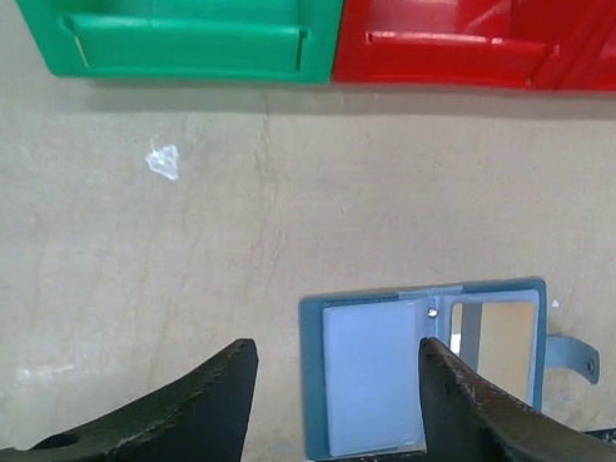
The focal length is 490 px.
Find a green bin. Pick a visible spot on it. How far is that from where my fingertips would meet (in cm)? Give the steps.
Where the fingertips would meet: pixel (336, 350), depth ~ 14.8 cm
Green bin: pixel (113, 20), depth ~ 19.0 cm
Ahead = object depth - fingertip depth = 19.0 - 14.8 = 4.2 cm
Right of the fingertips ~ -9.1 cm
Down from the fingertips ~ -12.3 cm
Distance = sqrt(ahead**2 + right**2 + down**2) = sqrt(4.2**2 + (-9.1)**2 + (-12.3)**2) = 15.9 cm
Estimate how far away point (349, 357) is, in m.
0.286
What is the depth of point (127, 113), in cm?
23.9
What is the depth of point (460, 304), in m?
0.296
